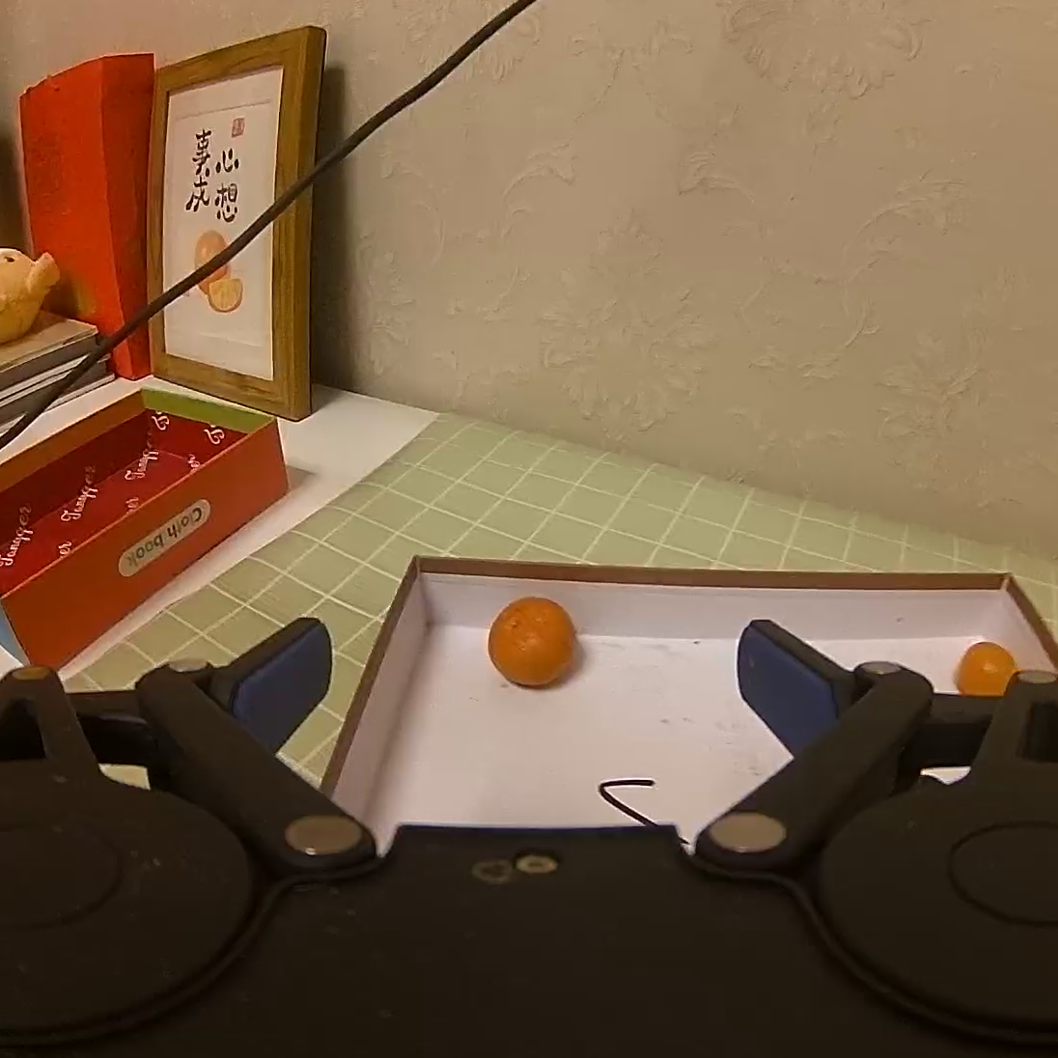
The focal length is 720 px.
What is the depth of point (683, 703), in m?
0.331
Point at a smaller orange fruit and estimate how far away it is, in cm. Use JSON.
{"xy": [986, 665], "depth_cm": 30.3}
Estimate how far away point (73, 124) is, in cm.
61.0
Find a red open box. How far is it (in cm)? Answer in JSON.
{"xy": [170, 523], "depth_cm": 40.3}
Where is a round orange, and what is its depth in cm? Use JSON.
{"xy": [532, 641], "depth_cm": 32.9}
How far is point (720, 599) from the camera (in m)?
0.359
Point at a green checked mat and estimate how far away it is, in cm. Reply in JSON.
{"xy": [575, 499], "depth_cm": 49.1}
